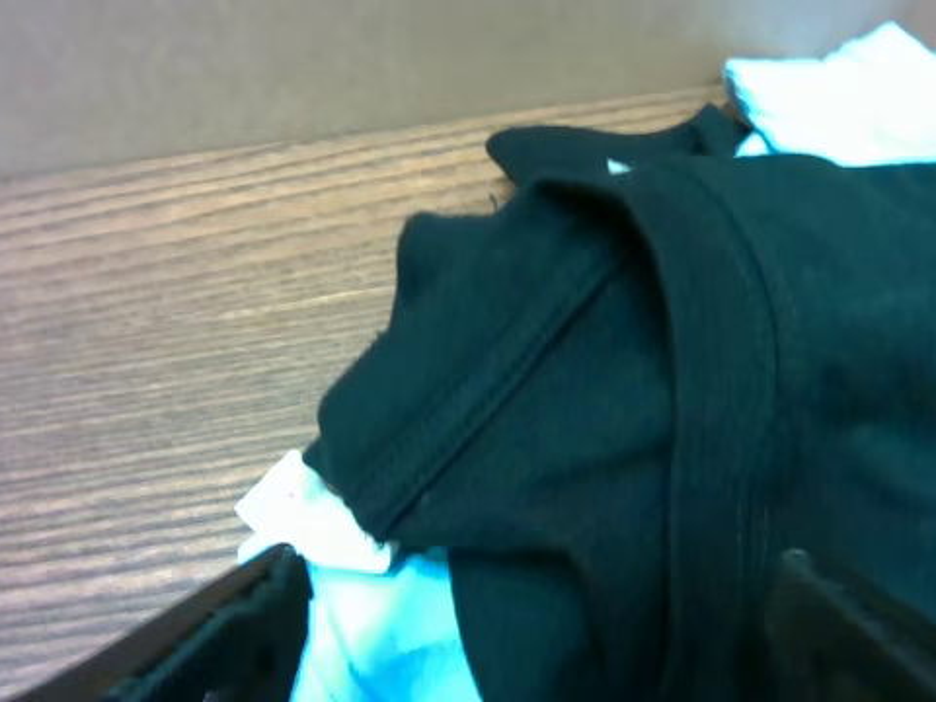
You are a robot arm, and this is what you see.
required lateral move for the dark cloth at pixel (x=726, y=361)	right
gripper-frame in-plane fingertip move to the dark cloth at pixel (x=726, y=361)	3cm to the right; 2cm up
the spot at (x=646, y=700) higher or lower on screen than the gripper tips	lower
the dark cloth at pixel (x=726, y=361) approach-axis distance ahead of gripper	3cm
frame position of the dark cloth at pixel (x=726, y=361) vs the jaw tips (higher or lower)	higher
